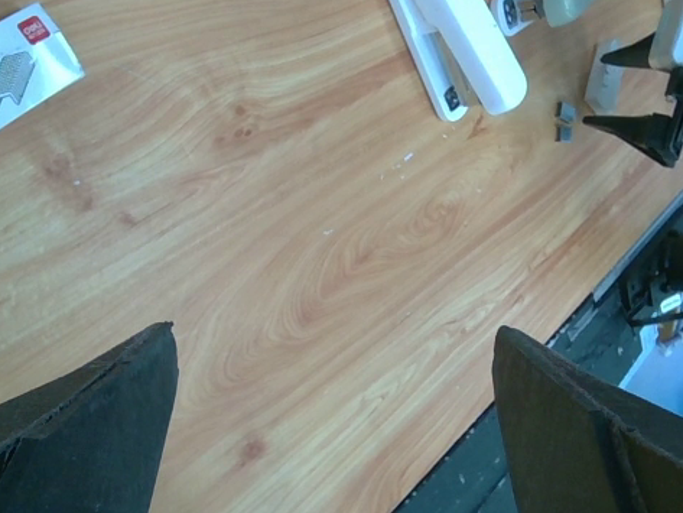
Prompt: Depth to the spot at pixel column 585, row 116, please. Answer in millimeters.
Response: Approximately 539 millimeters

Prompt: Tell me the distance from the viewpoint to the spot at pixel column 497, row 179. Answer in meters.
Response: Approximately 0.461 meters

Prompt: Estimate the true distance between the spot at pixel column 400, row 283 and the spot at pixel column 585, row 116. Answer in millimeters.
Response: Approximately 261 millimeters

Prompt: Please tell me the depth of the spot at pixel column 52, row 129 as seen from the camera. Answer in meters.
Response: Approximately 0.250 meters

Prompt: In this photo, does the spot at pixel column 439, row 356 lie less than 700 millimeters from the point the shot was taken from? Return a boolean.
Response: True

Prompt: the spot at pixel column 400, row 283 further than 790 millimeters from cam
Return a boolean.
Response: False

